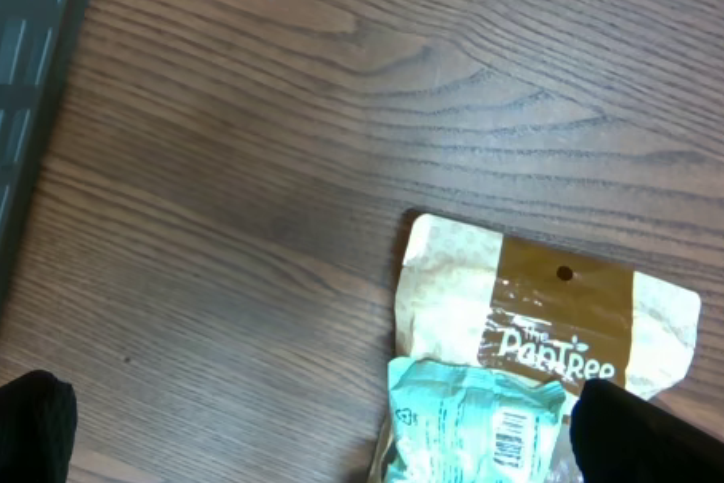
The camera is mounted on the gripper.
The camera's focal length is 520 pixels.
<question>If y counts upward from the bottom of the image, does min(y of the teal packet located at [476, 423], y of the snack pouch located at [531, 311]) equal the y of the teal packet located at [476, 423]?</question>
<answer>Yes</answer>
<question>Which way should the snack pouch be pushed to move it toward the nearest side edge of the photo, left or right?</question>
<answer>Right</answer>
